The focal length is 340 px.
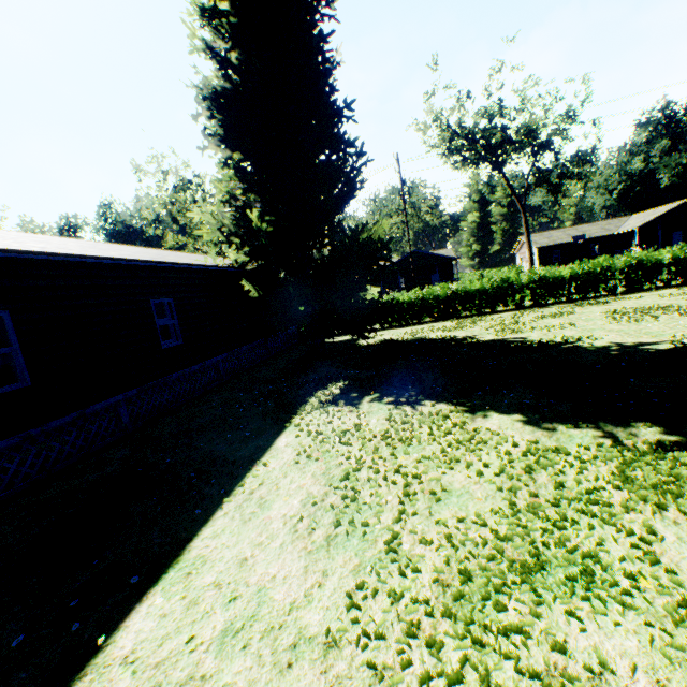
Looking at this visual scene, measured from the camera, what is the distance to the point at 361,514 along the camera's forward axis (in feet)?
14.2

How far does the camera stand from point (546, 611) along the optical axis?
2750 mm

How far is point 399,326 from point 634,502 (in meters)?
18.7

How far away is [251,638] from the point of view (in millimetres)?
2971

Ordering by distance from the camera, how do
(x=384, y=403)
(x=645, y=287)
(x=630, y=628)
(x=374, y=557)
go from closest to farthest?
1. (x=630, y=628)
2. (x=374, y=557)
3. (x=384, y=403)
4. (x=645, y=287)

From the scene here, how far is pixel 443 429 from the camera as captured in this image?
622 centimetres

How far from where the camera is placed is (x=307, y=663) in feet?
8.80

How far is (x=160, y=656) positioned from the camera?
9.68 ft

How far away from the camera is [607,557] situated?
3.15 meters

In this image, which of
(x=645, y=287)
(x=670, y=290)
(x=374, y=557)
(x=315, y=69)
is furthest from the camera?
(x=645, y=287)

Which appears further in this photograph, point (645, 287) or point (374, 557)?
point (645, 287)

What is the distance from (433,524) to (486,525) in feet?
1.90

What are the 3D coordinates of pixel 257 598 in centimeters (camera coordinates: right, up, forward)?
(-85, -250, 337)

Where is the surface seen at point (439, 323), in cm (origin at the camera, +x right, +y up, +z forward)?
(574, 119, 2053)

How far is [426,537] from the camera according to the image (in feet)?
12.2

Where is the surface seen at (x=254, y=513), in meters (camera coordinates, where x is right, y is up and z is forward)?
(-1.23, -2.36, 4.76)

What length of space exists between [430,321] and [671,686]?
67.9 feet

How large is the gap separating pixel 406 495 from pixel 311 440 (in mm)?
2745

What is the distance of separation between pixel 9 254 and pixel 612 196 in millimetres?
76596

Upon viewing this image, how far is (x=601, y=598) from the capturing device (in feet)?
8.91

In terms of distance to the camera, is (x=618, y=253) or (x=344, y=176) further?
(x=618, y=253)

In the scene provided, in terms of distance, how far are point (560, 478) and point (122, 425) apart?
1004 cm

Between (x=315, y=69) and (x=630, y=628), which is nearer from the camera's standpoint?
(x=630, y=628)
